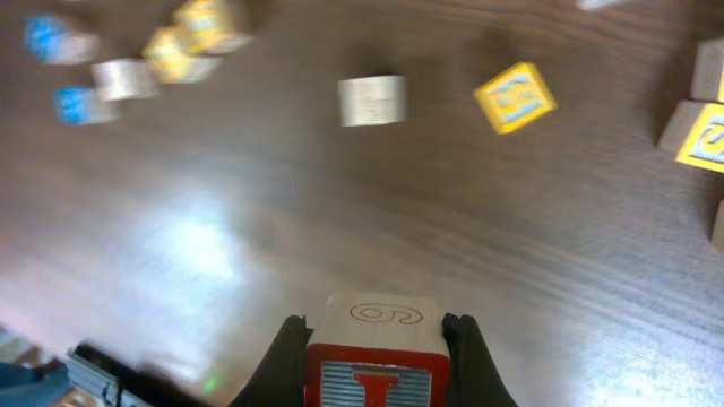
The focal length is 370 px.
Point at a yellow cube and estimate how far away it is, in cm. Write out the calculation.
Pixel: (514, 97)
Edge pixels: (501, 73), (528, 122)
Size in pixels = √((528 − 501)² + (122 − 73)²) = 56 px
True size ≈ 3.2 cm
Distance from the camera = focal length × true size ÷ size in pixels = 370 × 3.2 ÷ 56 = 21.1 cm
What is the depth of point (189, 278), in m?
0.402
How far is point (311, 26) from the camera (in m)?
0.271
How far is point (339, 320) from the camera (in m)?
0.082
